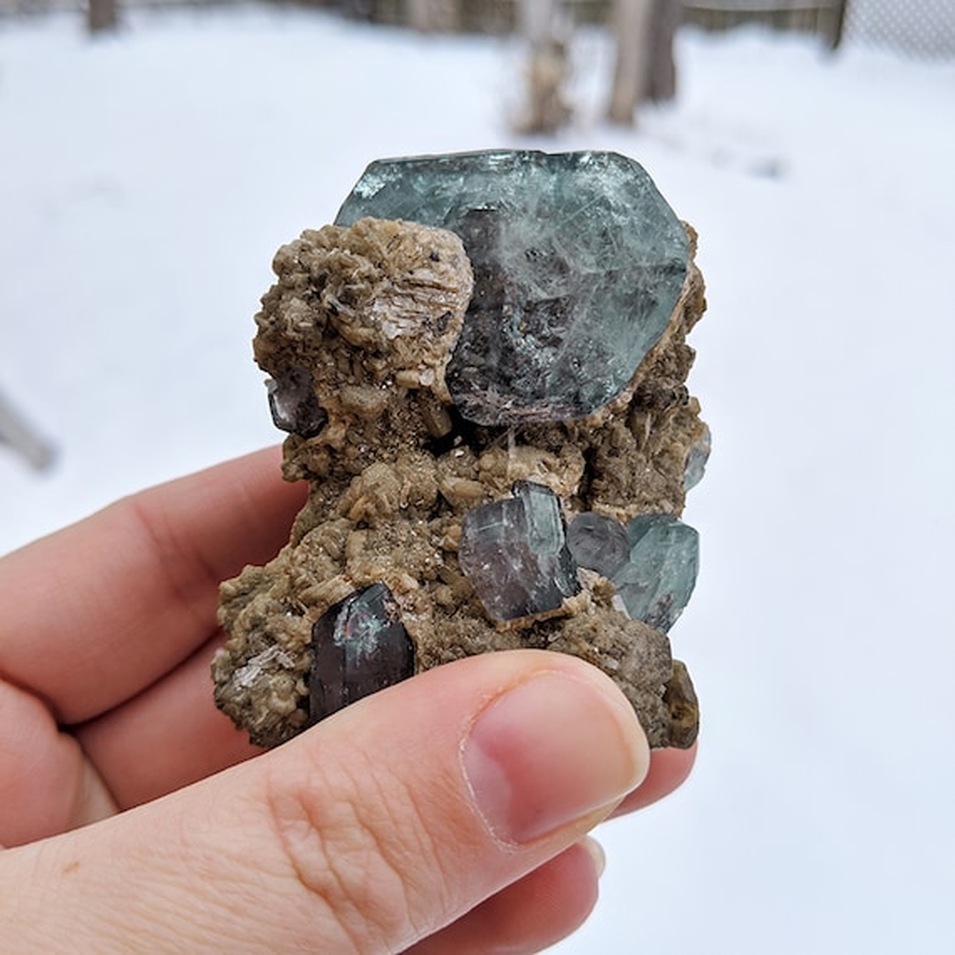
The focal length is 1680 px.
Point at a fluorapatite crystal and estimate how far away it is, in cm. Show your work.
Pixel: (542, 272)
Endpoints: (431, 158), (635, 369)
Span in the image = √((635 − 431)² + (369 − 158)²) = 293 px
Physical span ≈ 3.0 cm
Distance = focal length × physical span / span in the image = 1680 × 3.0 / 293 = 17.2 cm
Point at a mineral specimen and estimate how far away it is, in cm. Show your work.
Pixel: (474, 439)
Endpoints: (299, 731), (565, 158)
Span in the image = √((565 − 299)² + (731 − 158)²) = 632 px
Physical span ≈ 6.5 cm
Distance = focal length × physical span / span in the image = 1680 × 6.5 / 632 = 17.3 cm
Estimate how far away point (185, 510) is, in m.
0.225
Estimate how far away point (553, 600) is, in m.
0.167
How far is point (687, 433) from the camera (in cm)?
18.9
